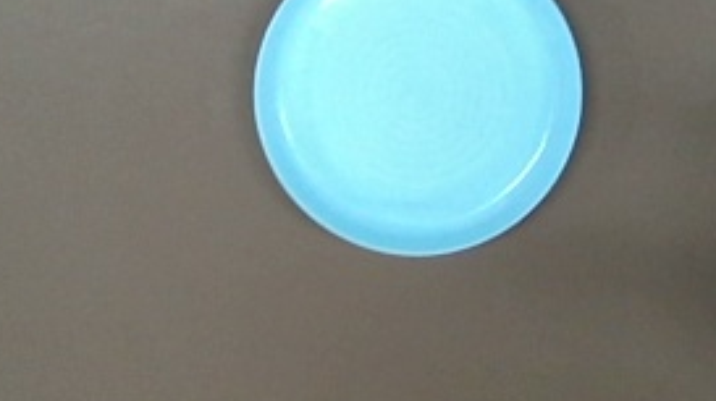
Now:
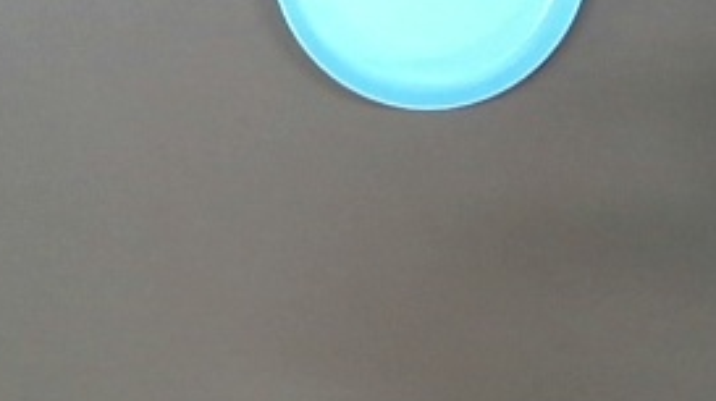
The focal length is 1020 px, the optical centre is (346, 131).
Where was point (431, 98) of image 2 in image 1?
[407, 242]
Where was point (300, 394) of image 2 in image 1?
out of view
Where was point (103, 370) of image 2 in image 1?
out of view
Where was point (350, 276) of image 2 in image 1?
out of view
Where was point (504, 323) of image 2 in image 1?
out of view
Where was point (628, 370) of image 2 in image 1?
out of view
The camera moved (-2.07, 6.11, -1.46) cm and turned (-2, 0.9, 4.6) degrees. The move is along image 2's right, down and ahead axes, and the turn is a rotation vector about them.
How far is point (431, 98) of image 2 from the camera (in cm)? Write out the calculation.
Match in image 1: (407, 242)
Lens distortion: small
Without the rotation = (407, 242) rotated by (2, -0.9, -4.6) degrees = (398, 201)
Disparity in y = 201 - 98 = 103 px
Pixels from centre = 201 - 131 = 70 px
Depth = (focal length × move down - pixels from centre × move ahead) / disparity = (1020 × 6.11 - 70 × (-1.46)) / 103 = (6232.2 - (-102.2)) / 103 = 6334.4 / 103 = 61.5 cm
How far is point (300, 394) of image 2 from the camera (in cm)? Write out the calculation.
Match in image 1: out of view, so can't triangulate
Depth ≈ 66.4 cm
